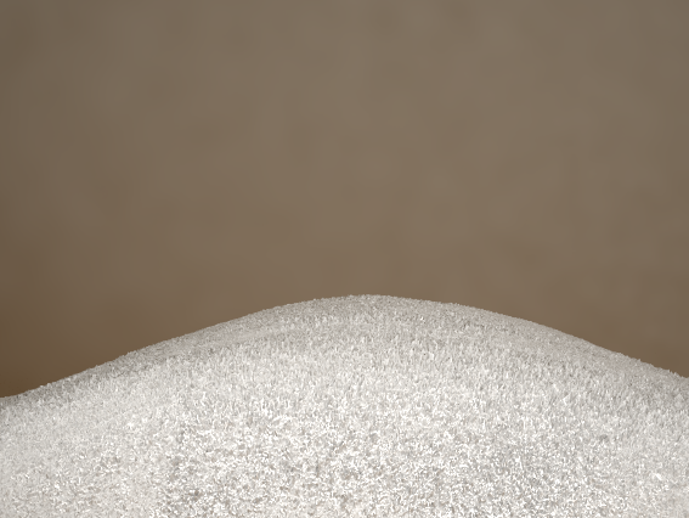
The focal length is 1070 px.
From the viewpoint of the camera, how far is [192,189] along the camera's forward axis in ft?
10.2

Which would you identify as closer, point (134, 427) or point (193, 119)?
point (134, 427)

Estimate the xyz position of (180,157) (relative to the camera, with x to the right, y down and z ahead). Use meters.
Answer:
(-0.48, -0.30, 3.12)

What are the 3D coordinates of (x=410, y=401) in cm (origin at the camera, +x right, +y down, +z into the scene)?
(2, 5, 39)

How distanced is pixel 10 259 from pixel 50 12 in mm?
744

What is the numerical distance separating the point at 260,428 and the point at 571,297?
2779 mm

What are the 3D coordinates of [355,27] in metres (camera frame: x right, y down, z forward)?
(0.03, -0.68, 3.10)

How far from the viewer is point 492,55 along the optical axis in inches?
121

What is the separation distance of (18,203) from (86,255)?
259 millimetres

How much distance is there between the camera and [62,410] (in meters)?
0.42

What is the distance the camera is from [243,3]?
311cm

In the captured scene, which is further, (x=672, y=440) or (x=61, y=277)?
(x=61, y=277)

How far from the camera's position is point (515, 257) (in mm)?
3085

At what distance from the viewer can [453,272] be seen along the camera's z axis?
3.09m

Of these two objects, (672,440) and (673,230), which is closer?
(672,440)

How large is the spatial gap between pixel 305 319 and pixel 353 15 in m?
2.60

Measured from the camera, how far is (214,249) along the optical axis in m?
3.12

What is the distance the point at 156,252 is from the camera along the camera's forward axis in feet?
10.3

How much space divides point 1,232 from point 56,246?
0.17 m

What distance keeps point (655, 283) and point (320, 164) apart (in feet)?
3.26

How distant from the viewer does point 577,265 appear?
3077 mm
